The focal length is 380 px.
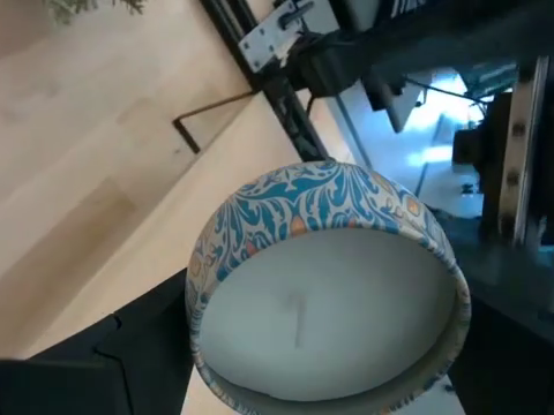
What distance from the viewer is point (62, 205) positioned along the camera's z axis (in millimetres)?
367

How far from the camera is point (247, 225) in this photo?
0.247ft

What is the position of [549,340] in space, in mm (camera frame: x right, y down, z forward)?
(45, 22, 61)

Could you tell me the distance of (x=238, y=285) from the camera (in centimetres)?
8.0

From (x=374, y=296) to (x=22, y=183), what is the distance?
1.205 ft

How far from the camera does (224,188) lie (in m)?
0.331

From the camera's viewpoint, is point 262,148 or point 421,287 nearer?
point 421,287

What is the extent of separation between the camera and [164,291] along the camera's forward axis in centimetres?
8.6

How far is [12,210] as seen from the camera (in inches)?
13.11

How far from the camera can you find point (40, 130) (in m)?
0.358

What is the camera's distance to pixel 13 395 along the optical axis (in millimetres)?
38

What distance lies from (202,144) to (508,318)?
0.477 metres

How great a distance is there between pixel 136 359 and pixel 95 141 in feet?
1.272

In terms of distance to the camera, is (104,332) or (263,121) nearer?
(104,332)

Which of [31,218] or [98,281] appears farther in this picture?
[31,218]

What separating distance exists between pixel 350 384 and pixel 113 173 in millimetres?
383

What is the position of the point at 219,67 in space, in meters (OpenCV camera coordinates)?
(-0.085, -0.209, 0.555)

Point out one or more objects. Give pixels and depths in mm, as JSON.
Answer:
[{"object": "blue-patterned candle", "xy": [327, 299], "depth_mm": 84}]
